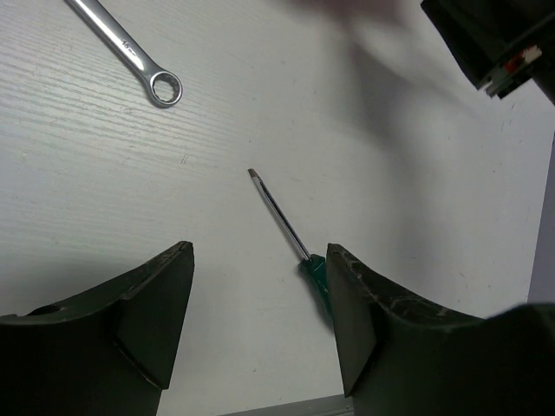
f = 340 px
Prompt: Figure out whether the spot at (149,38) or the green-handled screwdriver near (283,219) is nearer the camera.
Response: Should be the spot at (149,38).

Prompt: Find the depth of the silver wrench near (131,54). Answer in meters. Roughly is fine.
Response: 0.22 meters.

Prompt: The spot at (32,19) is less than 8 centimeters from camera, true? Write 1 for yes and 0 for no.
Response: 0

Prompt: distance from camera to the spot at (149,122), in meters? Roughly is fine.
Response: Roughly 0.24 meters.

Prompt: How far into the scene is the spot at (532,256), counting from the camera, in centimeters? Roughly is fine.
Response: Depth: 59 centimeters.

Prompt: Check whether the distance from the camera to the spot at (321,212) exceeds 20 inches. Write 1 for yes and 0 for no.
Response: 0

